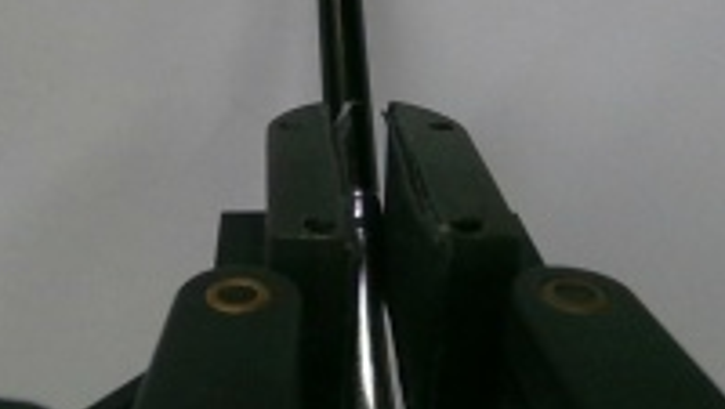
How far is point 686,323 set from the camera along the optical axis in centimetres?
13.8

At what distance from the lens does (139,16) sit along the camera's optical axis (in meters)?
0.144

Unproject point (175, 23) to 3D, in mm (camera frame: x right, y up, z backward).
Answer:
(-35, 34, -144)

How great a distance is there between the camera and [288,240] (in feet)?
0.255

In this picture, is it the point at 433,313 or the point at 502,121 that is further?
the point at 502,121

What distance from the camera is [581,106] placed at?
14.3 cm

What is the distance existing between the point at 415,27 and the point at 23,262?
0.272 feet

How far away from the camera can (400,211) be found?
0.089 m

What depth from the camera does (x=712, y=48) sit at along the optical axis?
14.5 centimetres

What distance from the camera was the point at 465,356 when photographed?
0.260 feet

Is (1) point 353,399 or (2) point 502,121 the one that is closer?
(1) point 353,399

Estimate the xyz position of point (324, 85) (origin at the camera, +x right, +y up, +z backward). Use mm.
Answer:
(-7, 20, -133)

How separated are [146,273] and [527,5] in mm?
84

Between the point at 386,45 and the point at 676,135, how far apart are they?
53 mm

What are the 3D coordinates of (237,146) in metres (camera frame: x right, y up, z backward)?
(-0.023, 0.011, -0.140)

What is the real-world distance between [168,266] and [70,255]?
18mm

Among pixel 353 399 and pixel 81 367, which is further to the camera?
pixel 81 367

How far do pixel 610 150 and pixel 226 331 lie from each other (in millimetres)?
94

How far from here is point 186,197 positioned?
139 millimetres

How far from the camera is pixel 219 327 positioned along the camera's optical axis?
6.9 cm

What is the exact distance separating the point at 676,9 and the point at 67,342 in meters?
0.124
